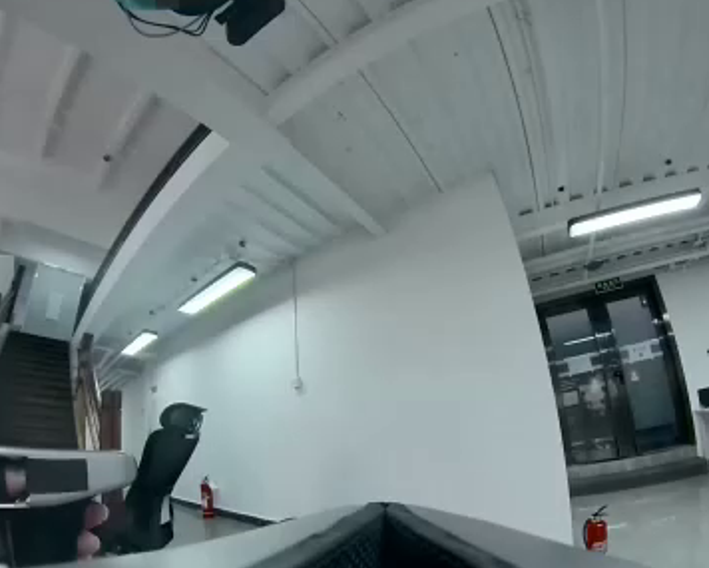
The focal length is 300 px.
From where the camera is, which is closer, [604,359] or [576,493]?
[576,493]

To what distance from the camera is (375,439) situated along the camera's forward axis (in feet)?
6.123

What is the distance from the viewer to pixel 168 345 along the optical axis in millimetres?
4342

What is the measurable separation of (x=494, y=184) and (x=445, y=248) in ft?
2.008

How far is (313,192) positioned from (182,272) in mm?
1696

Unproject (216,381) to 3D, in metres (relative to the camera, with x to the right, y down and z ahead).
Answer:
(-1.613, 1.053, 3.210)

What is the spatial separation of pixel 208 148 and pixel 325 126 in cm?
72.1

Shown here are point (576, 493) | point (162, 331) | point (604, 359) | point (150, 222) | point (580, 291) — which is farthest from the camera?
point (162, 331)

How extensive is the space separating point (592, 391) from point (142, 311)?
6.008 meters

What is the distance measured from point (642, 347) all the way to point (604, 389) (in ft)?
2.551

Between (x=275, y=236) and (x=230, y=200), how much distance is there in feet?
1.808

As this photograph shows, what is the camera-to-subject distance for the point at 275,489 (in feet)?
7.242

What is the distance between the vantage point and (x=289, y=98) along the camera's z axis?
4.816 feet

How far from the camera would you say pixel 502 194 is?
2362 millimetres

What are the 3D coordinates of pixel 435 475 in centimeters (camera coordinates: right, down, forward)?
(48.3, 116.0, 154.4)

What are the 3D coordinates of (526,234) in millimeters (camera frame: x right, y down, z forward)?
(1528, -507, 2501)

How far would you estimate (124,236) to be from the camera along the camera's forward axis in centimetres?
268.4

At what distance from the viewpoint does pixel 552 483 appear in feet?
3.812

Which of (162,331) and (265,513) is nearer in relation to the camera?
(265,513)

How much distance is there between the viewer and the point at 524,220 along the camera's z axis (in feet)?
8.384

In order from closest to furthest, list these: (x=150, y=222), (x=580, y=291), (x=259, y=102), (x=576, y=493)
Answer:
(x=259, y=102) < (x=150, y=222) < (x=576, y=493) < (x=580, y=291)

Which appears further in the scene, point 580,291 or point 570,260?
point 580,291

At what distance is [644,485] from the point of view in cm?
191.5
